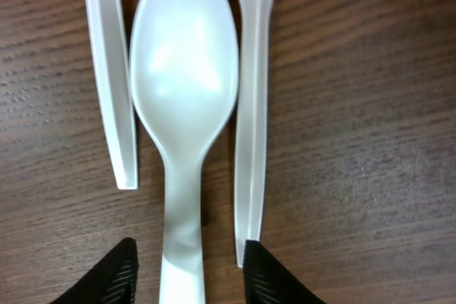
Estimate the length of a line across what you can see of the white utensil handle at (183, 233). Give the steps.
Real size ≈ 1.4 cm
Edges: (164, 233), (200, 233)
Size in pixels = 200 − 164 = 36 px
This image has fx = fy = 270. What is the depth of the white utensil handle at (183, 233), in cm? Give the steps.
Distance = focal length × real size ÷ size in pixels = 270 × 1.4 ÷ 36 = 10.5 cm
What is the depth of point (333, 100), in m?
0.09
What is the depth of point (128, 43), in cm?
8.7
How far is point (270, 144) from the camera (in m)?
0.10
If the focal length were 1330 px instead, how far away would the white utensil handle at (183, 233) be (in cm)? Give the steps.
Distance = focal length × real size ÷ size in pixels = 1330 × 1.4 ÷ 36 = 51.7 cm
